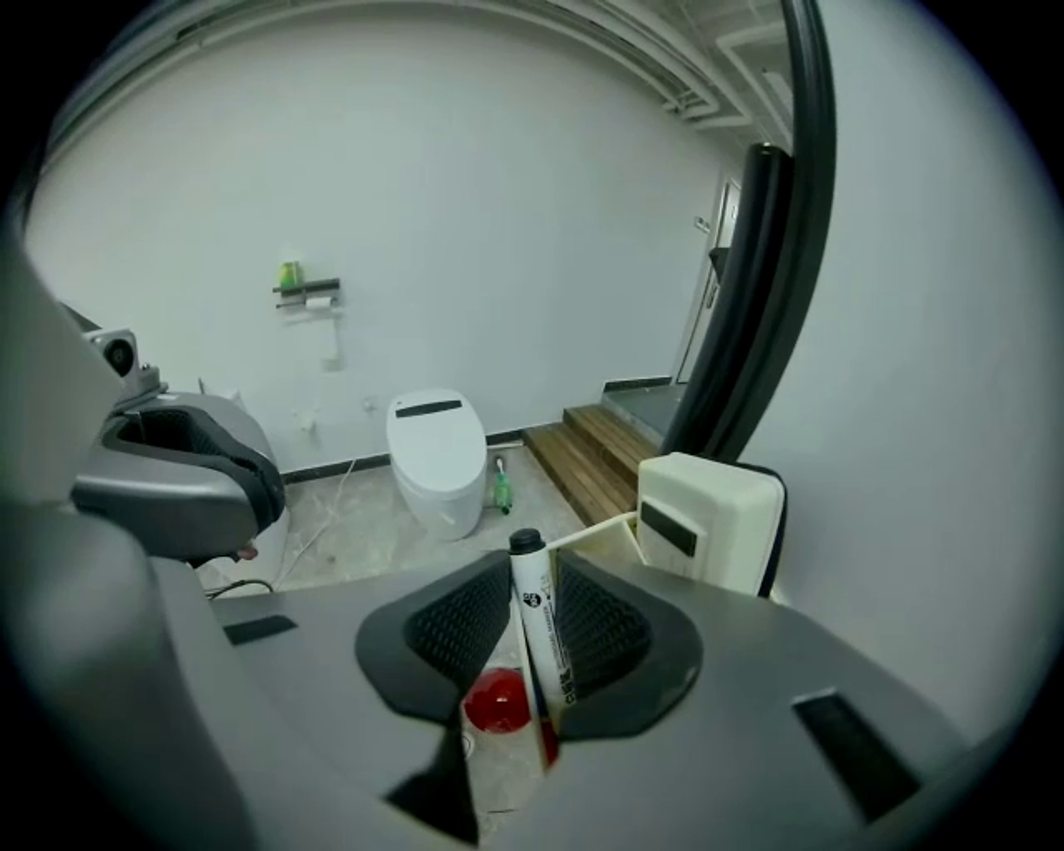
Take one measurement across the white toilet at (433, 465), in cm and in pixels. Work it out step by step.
Real size ≈ 34.8 cm
Edge pixels: (395, 471), (485, 458)
Size in the image = √((485 − 395)² + (471 − 458)²) = 91 px
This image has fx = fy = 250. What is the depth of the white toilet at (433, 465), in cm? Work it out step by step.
Distance from the camera = focal length × real size / size in the image = 250 × 34.8 / 91 = 95.6 cm
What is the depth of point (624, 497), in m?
1.307
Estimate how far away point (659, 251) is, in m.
1.503
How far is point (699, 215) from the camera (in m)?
1.454
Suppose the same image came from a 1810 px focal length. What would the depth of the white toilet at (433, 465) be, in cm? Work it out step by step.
Distance from the camera = focal length × real size / size in the image = 1810 × 34.8 / 91 = 692.2 cm
